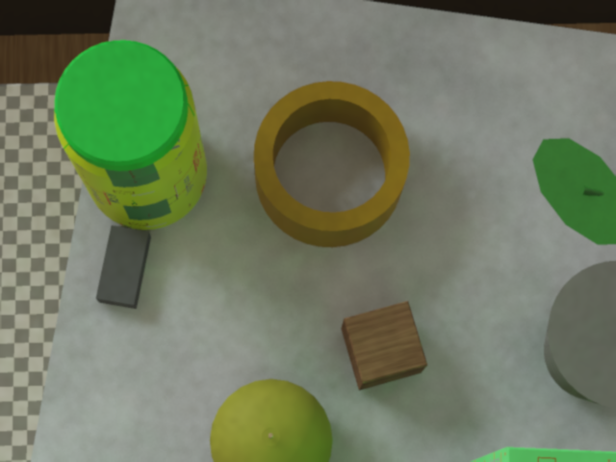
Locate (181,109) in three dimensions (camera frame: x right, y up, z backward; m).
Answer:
(-0.071, 0.069, -0.723)

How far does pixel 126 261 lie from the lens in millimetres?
838

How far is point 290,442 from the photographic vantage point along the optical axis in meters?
0.761

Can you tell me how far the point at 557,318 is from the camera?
769 millimetres

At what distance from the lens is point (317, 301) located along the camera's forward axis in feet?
2.790

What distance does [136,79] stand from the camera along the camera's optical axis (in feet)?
2.384

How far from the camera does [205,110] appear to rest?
2.887 feet

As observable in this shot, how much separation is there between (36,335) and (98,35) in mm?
795

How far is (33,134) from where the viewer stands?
0.875m

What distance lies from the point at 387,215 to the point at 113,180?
0.640 ft

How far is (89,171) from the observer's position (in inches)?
28.93

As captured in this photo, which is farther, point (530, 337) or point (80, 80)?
point (530, 337)

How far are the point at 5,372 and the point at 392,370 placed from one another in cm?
25.3

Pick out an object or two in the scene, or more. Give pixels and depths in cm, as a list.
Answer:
- jar (132, 133): 71.9 cm
- block (383, 346): 80.2 cm

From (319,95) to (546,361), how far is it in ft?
0.744

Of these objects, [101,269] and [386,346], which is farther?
[101,269]

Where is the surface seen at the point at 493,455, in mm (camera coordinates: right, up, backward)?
(84, -102, -585)

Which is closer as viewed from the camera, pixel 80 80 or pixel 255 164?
pixel 80 80
